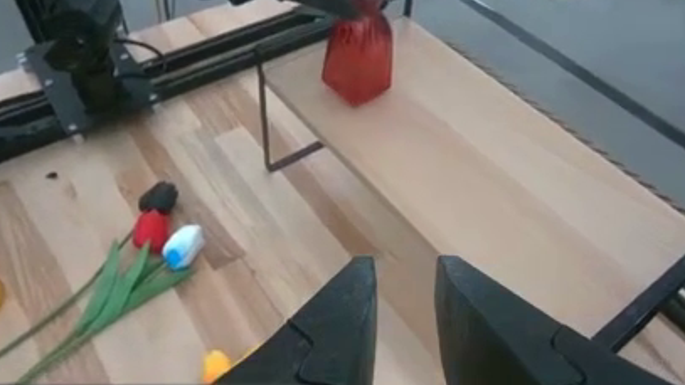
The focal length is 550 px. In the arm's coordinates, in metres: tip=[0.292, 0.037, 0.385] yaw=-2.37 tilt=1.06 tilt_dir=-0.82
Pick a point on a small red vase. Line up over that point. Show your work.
Small red vase: pixel (357, 71)
Going straight down, the gripper lands: below the image
Error right in the image: about 0.000 m
Error up in the image: about 0.357 m
Image right, in the arm's axes = (cos(yaw), sin(yaw)) = (cos(-2.37), sin(-2.37)) = (-0.717, -0.697)
Image up, in the arm's axes = (-sin(yaw), cos(yaw)) = (0.697, -0.717)
Move = error right * image right + error up * image up = 0.000 * (-0.717, -0.697) + 0.357 * (0.697, -0.717) = (0.249, -0.256) m
Target = tip + move = (0.292, 0.037) + (0.249, -0.256) = (0.541, -0.219) m
Distance to move = sqrt(0.249^2 + (-0.256)^2) = 0.357 m
Lined up before moving (within 0.02 m)? 0.357 >= 0.02, so no
